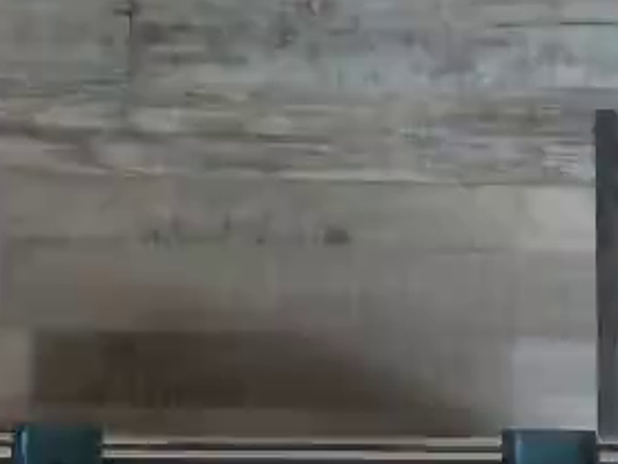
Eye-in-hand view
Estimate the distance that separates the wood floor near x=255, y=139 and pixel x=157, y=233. approx. 10.0 cm
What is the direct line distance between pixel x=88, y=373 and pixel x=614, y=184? approx. 40.9 cm
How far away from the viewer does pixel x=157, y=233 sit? approx. 98.3 cm
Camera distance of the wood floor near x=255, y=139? approx. 98.8 cm
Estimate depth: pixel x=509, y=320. approx. 99.5 cm
